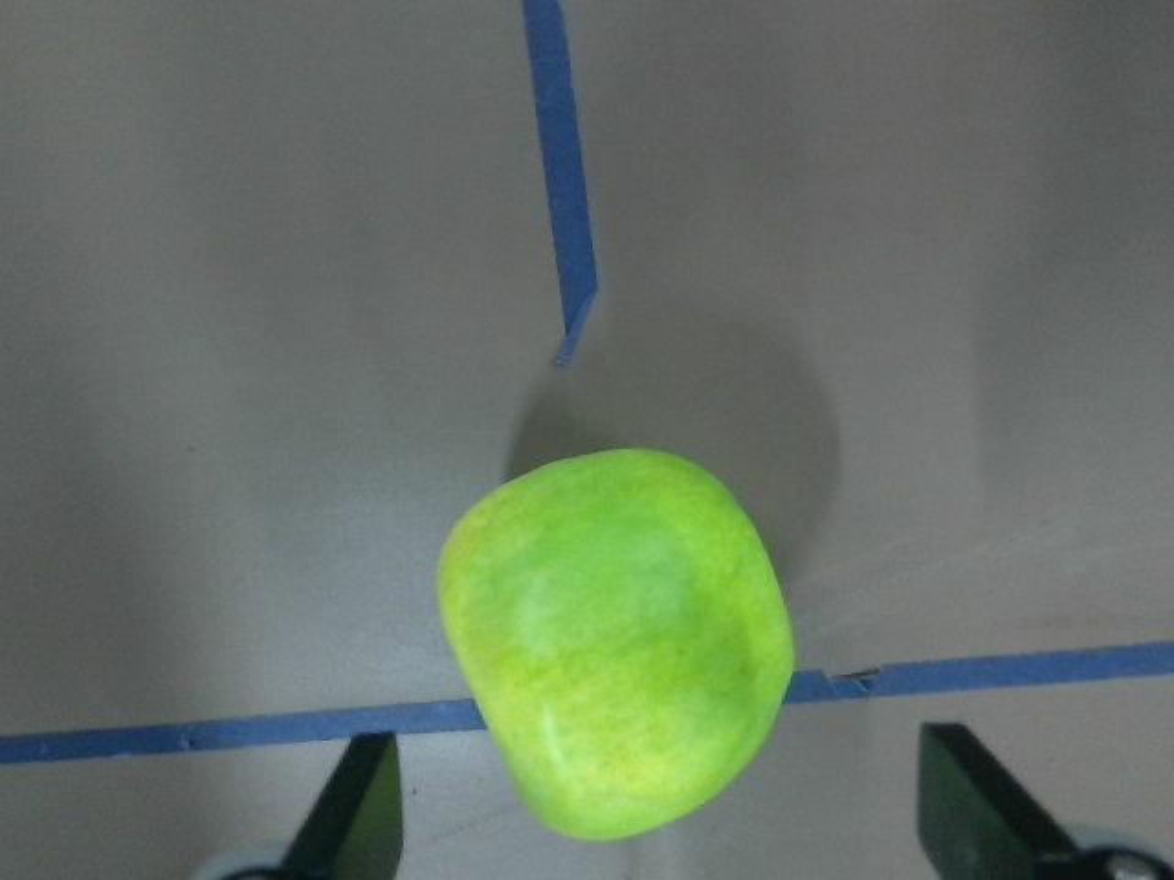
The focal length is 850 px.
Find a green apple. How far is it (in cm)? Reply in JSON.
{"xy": [613, 609], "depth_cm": 17.0}
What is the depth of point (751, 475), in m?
0.229
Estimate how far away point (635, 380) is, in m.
0.226
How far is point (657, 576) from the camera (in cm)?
17.3
